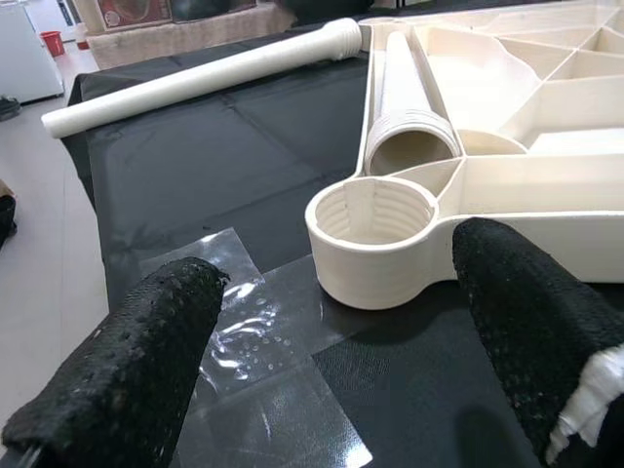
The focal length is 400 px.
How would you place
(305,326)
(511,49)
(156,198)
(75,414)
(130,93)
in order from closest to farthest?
(75,414) < (305,326) < (156,198) < (511,49) < (130,93)

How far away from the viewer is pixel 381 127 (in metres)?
0.215

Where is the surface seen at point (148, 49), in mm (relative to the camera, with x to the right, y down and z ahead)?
(-437, -471, 1032)

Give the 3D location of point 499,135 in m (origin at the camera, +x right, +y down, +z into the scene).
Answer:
(0.096, -0.049, 0.207)

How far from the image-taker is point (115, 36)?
989 mm

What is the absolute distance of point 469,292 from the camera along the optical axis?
0.095m

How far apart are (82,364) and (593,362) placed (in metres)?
0.077

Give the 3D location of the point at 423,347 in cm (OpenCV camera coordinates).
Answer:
(4.2, 4.6, 15.4)

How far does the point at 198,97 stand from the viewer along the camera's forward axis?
0.456 m

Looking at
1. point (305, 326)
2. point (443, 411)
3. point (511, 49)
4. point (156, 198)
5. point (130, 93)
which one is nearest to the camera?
point (443, 411)

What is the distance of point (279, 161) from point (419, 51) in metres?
0.197

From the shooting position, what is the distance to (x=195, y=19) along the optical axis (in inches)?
41.78

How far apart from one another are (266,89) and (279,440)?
400mm

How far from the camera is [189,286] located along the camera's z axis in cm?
8.3

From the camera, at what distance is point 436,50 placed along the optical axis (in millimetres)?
437

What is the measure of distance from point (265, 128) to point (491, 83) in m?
0.207

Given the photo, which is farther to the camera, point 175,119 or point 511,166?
point 175,119

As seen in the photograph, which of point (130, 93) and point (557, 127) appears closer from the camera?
point (557, 127)

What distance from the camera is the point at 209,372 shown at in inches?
6.21

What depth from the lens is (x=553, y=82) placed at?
0.912 feet

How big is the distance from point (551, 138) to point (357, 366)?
0.223 meters

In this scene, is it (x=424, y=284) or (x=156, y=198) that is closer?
(x=424, y=284)

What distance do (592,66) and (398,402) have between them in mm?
315
